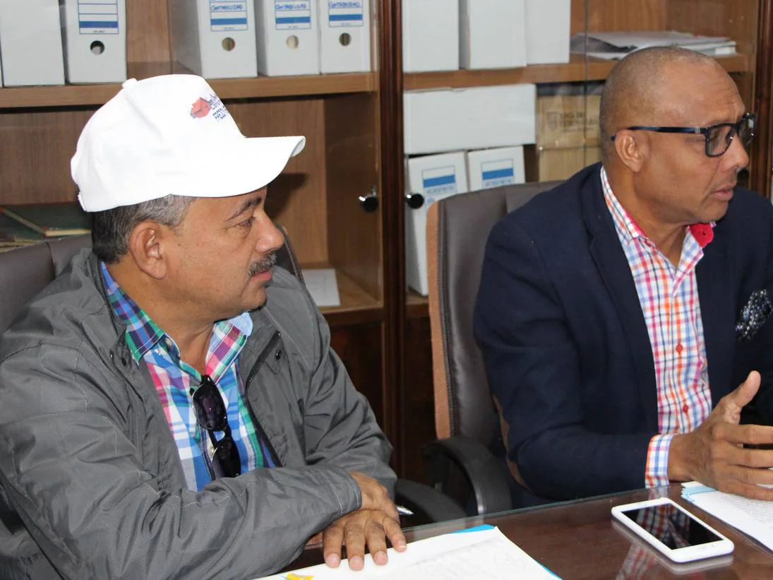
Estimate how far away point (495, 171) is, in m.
2.77
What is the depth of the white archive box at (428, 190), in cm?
271.1
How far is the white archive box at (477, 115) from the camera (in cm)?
272.3
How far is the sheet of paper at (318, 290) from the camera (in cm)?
280.5
